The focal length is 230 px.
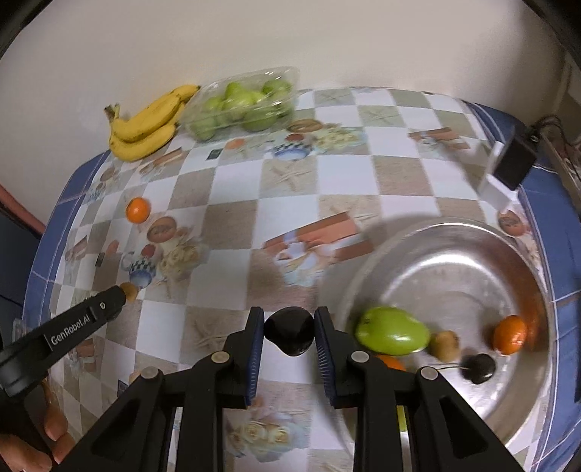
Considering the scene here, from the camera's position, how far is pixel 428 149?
0.255 m

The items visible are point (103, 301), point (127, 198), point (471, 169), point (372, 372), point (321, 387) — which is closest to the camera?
point (372, 372)

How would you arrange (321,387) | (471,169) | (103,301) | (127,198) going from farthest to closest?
(127,198) > (471,169) > (321,387) > (103,301)

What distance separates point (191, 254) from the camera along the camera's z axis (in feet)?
0.792

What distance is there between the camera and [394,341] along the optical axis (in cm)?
14.1

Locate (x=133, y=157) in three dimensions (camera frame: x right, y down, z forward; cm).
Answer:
(-30.5, -16.1, 36.0)

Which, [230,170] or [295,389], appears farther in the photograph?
[230,170]

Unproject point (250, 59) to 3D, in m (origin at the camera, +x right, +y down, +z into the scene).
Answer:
(-0.069, -0.318, 0.323)

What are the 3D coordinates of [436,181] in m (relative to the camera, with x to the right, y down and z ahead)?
(0.173, -0.068, 0.232)

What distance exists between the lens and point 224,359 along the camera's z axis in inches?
2.75

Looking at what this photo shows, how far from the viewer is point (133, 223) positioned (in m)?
0.289

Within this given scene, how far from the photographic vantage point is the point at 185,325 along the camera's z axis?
204mm

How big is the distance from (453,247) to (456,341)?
88 millimetres

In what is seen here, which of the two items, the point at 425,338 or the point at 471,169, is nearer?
the point at 425,338

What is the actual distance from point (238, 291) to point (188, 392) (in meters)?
0.162

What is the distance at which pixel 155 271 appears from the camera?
24.1 centimetres

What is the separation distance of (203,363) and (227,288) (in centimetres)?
15.3

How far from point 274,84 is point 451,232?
340mm

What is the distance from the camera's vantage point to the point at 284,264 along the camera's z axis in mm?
217

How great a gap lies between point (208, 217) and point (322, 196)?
0.133 m

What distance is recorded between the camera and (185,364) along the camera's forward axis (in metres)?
0.184

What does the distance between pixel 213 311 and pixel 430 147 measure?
1.084 feet

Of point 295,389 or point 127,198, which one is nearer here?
point 295,389
